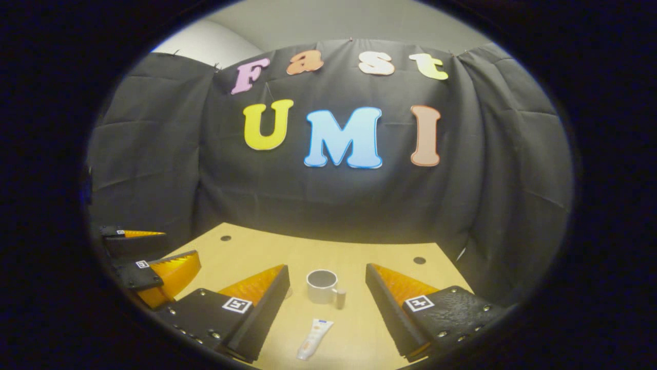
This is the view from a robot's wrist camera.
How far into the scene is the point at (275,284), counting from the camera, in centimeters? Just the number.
10.2
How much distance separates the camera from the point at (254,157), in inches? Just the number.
29.6
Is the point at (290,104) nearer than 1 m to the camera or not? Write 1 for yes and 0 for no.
1
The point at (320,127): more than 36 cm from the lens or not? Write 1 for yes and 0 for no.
1
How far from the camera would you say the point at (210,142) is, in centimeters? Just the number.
77.1
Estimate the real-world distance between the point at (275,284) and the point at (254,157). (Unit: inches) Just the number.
30.6
